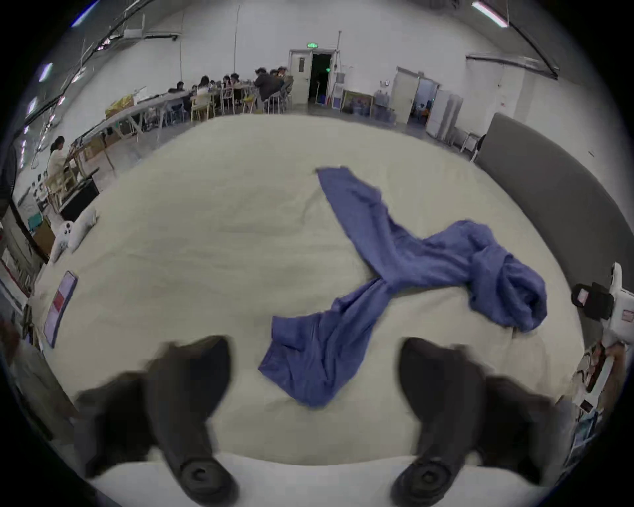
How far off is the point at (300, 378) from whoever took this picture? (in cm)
15.5
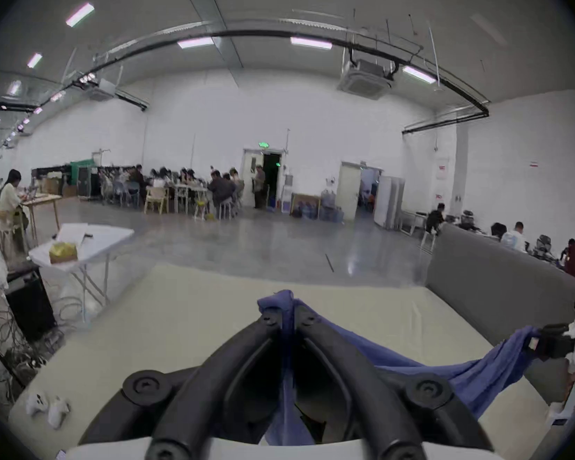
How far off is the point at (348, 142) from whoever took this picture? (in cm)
664.3
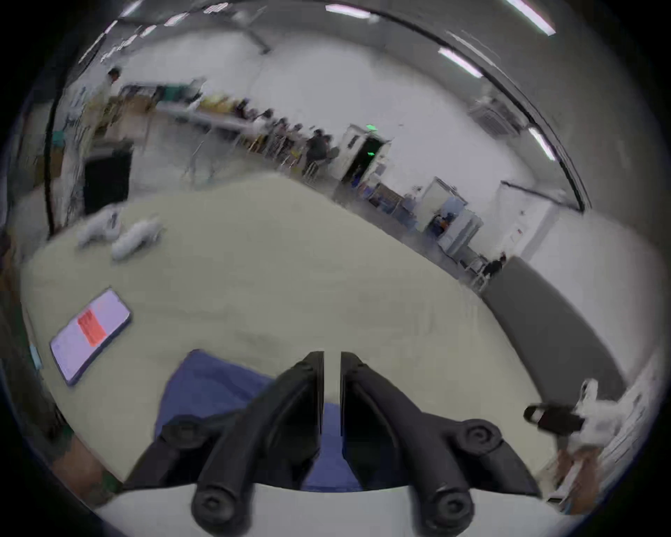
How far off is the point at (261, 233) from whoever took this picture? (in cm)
55.2
